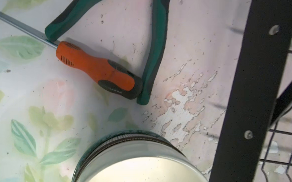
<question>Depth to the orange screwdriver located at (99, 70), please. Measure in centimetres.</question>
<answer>17.5 centimeters</answer>
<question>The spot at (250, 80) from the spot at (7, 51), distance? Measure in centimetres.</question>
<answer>26.7 centimeters</answer>
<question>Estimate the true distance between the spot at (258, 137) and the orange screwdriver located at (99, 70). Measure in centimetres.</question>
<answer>16.6 centimeters</answer>
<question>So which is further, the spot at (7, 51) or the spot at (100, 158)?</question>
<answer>The spot at (7, 51)</answer>
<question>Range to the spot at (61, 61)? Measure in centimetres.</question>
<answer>17.7 centimeters</answer>
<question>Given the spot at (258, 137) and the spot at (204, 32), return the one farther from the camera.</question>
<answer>The spot at (204, 32)</answer>
